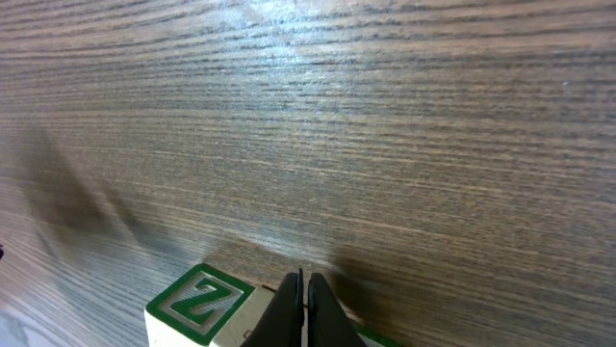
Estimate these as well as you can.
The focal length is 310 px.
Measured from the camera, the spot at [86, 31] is 11.9 centimeters away.
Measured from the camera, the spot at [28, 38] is 13.7 centimeters away.
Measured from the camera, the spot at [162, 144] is 12.1 centimeters away.
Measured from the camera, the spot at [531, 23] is 6.2 centimeters away.
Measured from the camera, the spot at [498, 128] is 7.0 centimeters away.
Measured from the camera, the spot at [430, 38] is 7.0 centimeters away.
